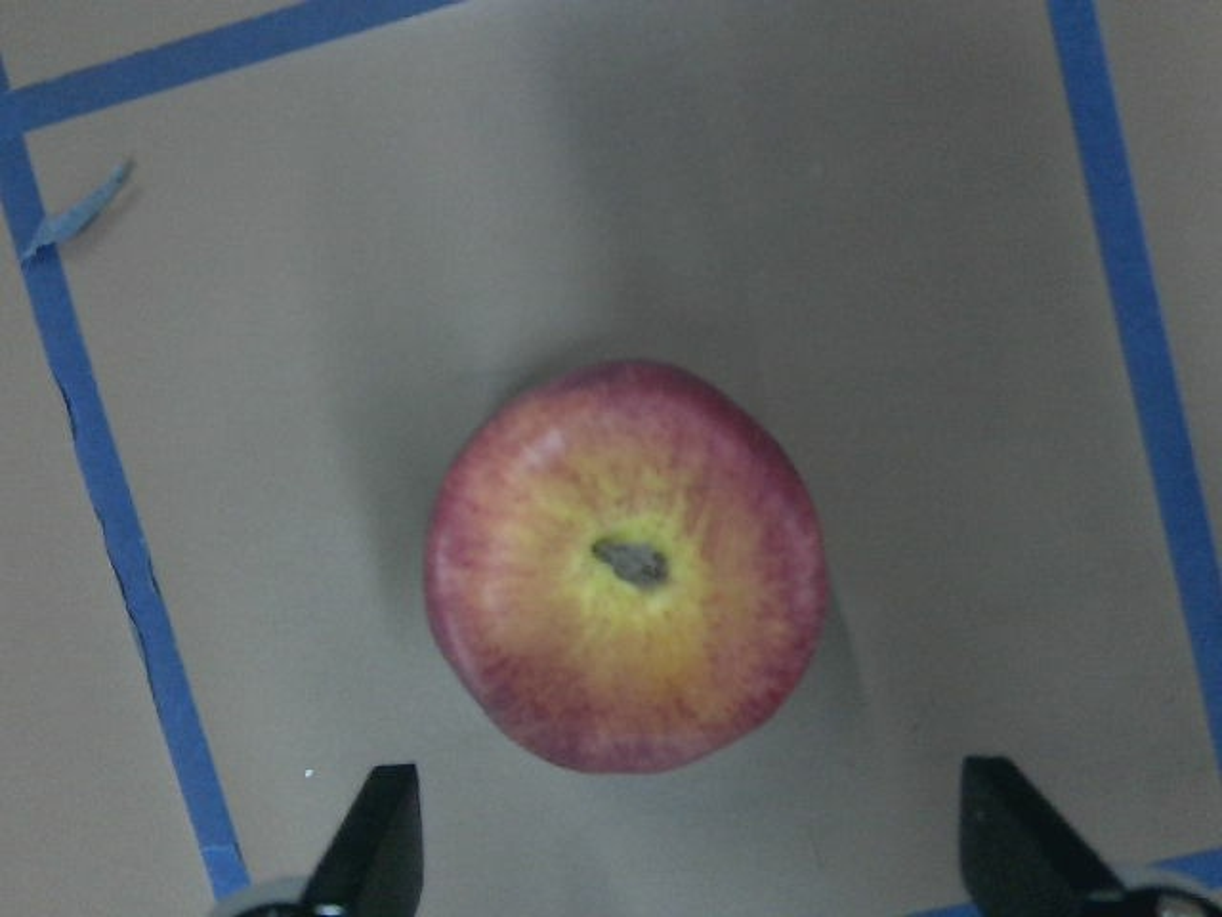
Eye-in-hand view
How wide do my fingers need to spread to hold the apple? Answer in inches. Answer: 2.6 inches.
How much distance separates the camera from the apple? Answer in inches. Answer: 5.6 inches.
